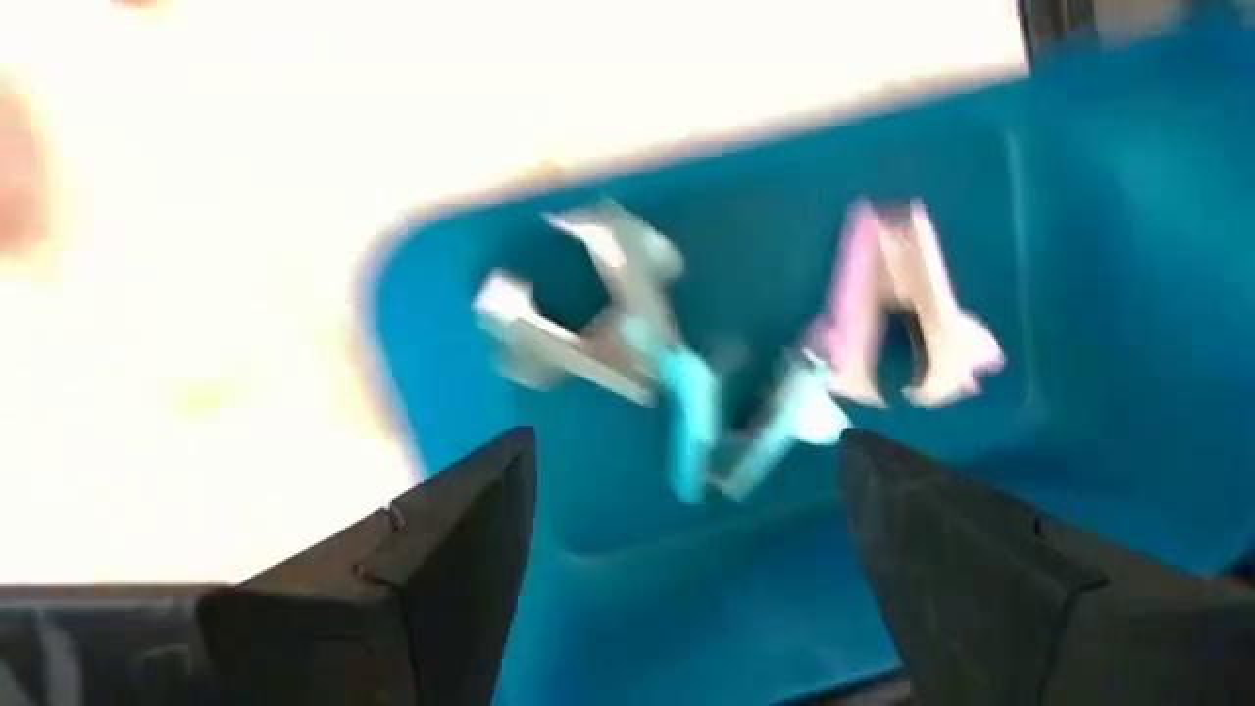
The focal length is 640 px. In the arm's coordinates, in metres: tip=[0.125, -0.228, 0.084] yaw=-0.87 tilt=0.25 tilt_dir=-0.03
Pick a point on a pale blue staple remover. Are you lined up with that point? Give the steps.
Pale blue staple remover: pixel (685, 401)
Where the gripper would land: (627, 386)
Offset right in the picture: about 0.013 m
Offset up in the picture: about -0.002 m
Picture right, in the arm's axes = (cos(yaw), sin(yaw)) = (cos(-0.87), sin(-0.87)) = (0.645, -0.764)
Picture up, in the arm's axes = (-sin(yaw), cos(yaw)) = (0.764, 0.645)
Move = offset right * picture right + offset up * picture up = 0.013 * (0.645, -0.764) + (-0.002) * (0.764, 0.645) = (0.007, -0.011) m
New position = tip + move = (0.125, -0.228) + (0.007, -0.011) = (0.132, -0.239) m
Distance to move = sqrt(0.007^2 + (-0.011)^2) = 0.013 m
Lined up (within 0.02 m)? 0.013 < 0.02, so yes
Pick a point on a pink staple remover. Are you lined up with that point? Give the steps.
Pink staple remover: pixel (893, 312)
Where the gripper would land: (627, 386)
Offset right in the picture: about 0.080 m
Offset up in the picture: about 0.019 m
Picture right, in the arm's axes = (cos(yaw), sin(yaw)) = (cos(-0.87), sin(-0.87)) = (0.645, -0.764)
Picture up, in the arm's axes = (-sin(yaw), cos(yaw)) = (0.764, 0.645)
Move = offset right * picture right + offset up * picture up = 0.080 * (0.645, -0.764) + 0.019 * (0.764, 0.645) = (0.066, -0.049) m
New position = tip + move = (0.125, -0.228) + (0.066, -0.049) = (0.191, -0.277) m
Distance to move = sqrt(0.066^2 + (-0.049)^2) = 0.082 m
Lined up (within 0.02 m)? 0.082 >= 0.02, so no
